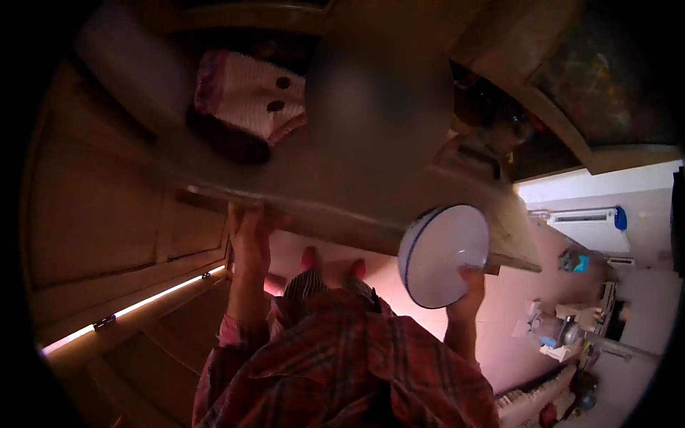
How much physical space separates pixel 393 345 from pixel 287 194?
0.928 feet

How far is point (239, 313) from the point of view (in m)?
0.28

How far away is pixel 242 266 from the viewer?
0.28 metres

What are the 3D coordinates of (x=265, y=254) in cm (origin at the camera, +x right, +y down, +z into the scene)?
(-13.6, 4.7, 31.2)

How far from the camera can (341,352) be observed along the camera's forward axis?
0.801ft

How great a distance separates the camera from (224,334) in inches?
11.03

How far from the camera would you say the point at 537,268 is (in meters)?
0.38

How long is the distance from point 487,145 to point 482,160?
0.05 metres

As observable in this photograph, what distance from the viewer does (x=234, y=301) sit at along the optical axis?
0.28 m

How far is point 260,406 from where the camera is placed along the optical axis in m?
0.15

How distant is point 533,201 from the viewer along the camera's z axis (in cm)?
144.7

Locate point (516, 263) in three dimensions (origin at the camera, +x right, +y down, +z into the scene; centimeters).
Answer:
(34.5, 8.6, 37.0)

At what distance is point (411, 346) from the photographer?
26.8 cm

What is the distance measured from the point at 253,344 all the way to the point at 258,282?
0.11 metres

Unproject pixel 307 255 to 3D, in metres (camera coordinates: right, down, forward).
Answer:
(-0.278, 0.189, 1.263)
